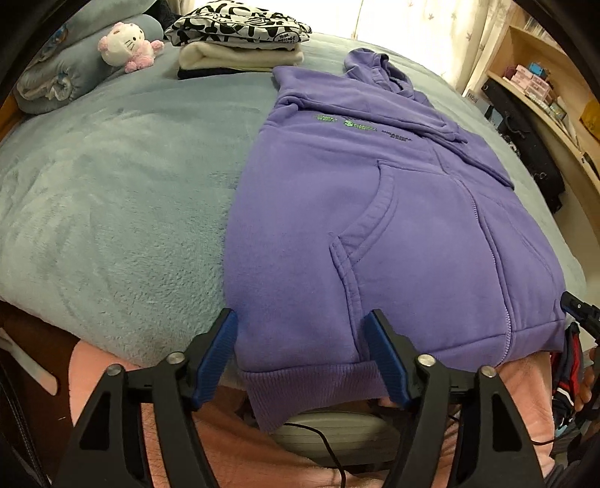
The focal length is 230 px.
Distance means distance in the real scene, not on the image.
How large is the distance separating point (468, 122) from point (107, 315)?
2.850ft

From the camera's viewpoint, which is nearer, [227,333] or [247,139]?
[227,333]

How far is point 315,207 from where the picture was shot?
150 millimetres

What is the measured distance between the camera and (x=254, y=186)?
0.155m

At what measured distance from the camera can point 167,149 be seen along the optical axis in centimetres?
19.5

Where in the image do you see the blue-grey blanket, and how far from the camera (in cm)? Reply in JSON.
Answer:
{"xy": [113, 210], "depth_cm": 13.7}

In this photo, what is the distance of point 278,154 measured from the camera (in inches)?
7.45

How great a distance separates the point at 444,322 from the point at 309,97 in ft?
1.035

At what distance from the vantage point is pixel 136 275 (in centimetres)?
11.9

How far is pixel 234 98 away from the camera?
277mm

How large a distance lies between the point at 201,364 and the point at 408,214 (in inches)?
6.65

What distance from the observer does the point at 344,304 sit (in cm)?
12.0

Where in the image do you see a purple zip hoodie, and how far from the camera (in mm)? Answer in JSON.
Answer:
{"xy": [394, 225], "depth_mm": 153}

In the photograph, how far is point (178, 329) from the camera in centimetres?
11.3

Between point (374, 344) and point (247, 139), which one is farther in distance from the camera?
point (247, 139)

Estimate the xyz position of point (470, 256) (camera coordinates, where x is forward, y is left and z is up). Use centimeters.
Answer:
(15.2, -14.2, -0.1)

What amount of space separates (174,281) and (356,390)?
12.5cm

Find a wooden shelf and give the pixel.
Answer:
[567, 91]

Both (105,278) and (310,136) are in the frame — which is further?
(310,136)

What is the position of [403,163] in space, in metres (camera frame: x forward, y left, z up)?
(0.222, -0.115, 0.102)
